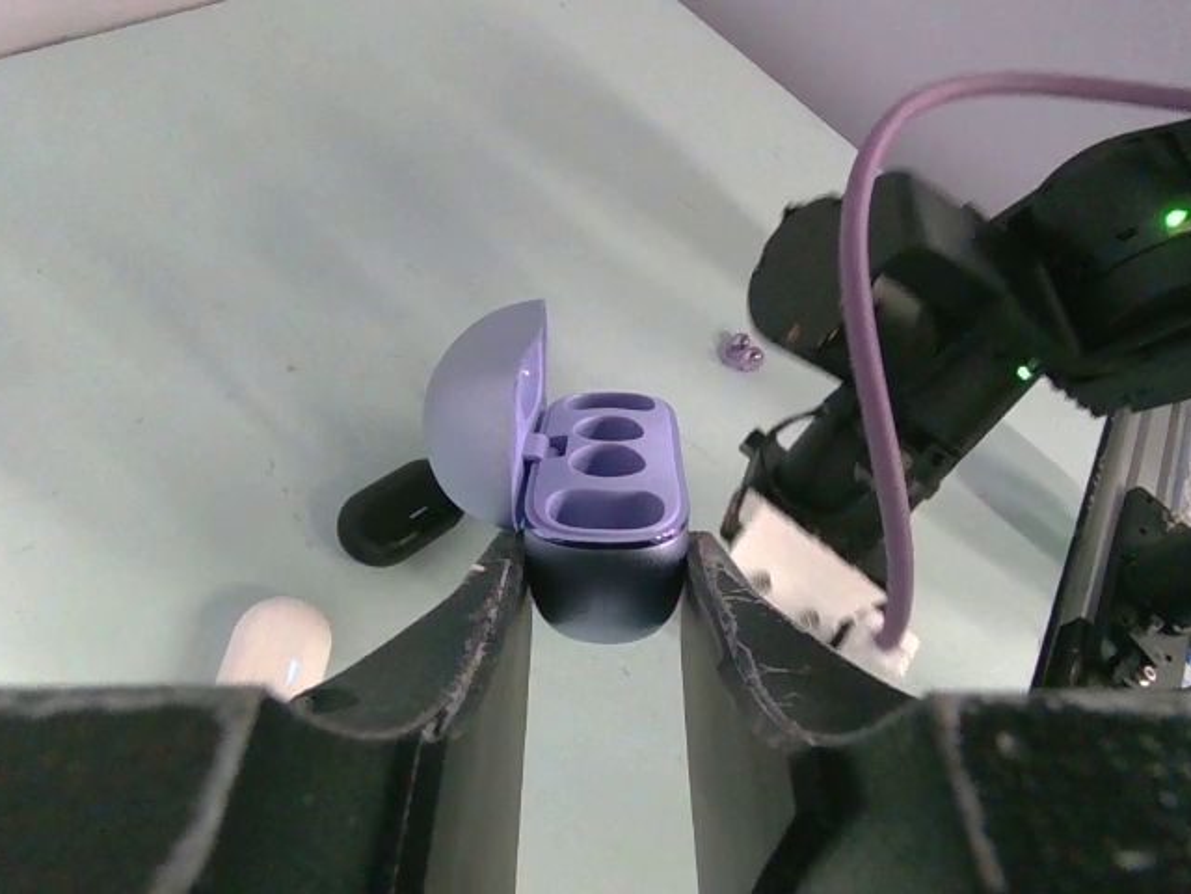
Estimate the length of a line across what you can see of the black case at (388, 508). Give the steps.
True size ≈ 3.8 cm
Endpoints: (372, 484), (417, 551)
Apparent size = sqrt((417 - 372)^2 + (551 - 484)^2) = 81 px
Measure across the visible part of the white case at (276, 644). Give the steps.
True size ≈ 4.1 cm
Endpoints: (231, 634), (330, 658)
Apparent size = sqrt((330 - 231)^2 + (658 - 634)^2) = 102 px
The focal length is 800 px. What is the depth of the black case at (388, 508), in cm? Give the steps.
Distance from the camera = focal length * true size / apparent size = 800 * 3.8 / 81 = 37.5 cm
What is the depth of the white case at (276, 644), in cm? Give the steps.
Distance from the camera = focal length * true size / apparent size = 800 * 4.1 / 102 = 32.2 cm
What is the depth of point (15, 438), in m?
0.350
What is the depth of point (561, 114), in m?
0.620
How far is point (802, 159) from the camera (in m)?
0.728
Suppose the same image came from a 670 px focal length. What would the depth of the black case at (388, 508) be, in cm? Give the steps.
Distance from the camera = focal length * true size / apparent size = 670 * 3.8 / 81 = 31.4 cm
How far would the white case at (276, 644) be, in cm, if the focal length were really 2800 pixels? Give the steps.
Distance from the camera = focal length * true size / apparent size = 2800 * 4.1 / 102 = 112.5 cm
